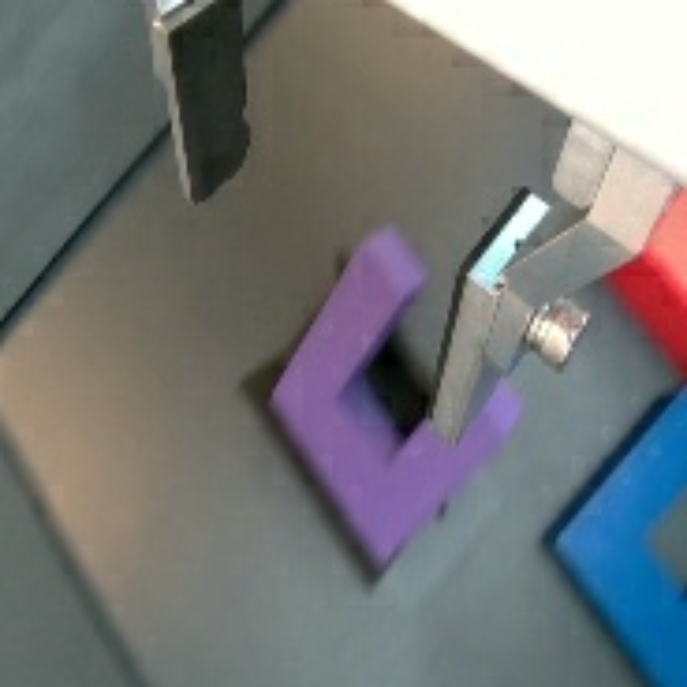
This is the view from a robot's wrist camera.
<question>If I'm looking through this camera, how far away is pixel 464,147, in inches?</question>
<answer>That's 15.8 in.</answer>
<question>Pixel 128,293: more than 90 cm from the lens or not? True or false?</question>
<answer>False</answer>
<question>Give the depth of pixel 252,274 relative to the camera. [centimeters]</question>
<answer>It's about 39.3 cm away.</answer>
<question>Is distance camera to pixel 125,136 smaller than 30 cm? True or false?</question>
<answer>False</answer>
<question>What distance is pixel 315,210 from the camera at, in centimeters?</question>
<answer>Maybe 39.8 cm.</answer>
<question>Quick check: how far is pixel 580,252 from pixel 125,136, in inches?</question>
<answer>Around 14.2 in.</answer>
